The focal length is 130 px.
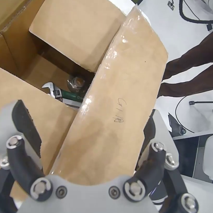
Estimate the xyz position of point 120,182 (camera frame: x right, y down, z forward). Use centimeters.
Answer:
(0.7, 3.7, 6.2)

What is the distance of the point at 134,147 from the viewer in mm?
193

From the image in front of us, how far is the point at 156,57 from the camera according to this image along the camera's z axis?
23.5 cm

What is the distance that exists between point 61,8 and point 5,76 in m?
0.135

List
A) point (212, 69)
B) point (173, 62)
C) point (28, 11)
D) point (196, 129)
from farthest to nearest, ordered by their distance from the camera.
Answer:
point (196, 129) > point (173, 62) > point (212, 69) > point (28, 11)

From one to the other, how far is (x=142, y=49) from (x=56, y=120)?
0.180 metres

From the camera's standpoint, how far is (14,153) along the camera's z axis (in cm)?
6.5

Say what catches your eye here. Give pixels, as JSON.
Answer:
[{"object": "green-handled wrench", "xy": [56, 92]}, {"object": "round metal cap", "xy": [75, 82]}]

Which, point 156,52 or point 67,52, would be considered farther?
point 156,52

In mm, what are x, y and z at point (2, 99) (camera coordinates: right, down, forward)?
(-125, -9, 131)

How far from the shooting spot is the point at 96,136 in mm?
163

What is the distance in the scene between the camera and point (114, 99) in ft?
0.595

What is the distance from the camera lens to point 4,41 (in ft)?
0.458

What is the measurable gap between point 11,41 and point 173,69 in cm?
121.4

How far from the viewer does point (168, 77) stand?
1247 mm

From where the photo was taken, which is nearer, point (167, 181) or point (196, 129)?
point (167, 181)

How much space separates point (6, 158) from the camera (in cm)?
7.2

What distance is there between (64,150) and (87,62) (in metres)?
0.134
